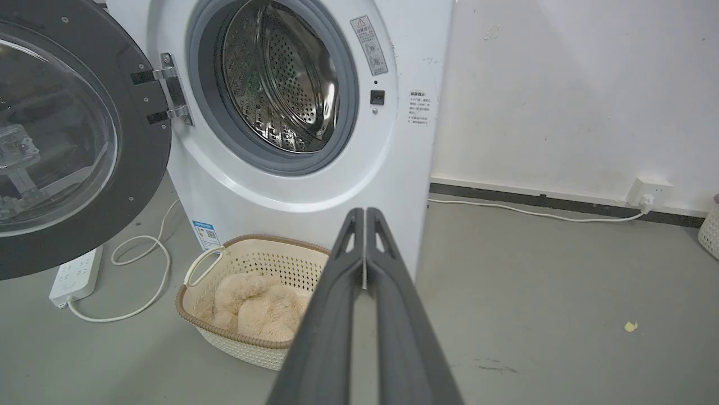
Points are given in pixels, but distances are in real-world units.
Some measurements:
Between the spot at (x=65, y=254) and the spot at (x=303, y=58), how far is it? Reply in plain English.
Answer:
About 70.3 centimeters apart.
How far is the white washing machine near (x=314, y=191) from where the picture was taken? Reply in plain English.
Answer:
Roughly 57.6 centimeters.
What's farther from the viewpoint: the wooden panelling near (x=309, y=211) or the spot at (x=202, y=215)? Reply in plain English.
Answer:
I can't tell, because I don't see any wooden panelling.
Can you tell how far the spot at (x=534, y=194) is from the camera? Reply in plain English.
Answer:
It's about 96.2 centimeters away.
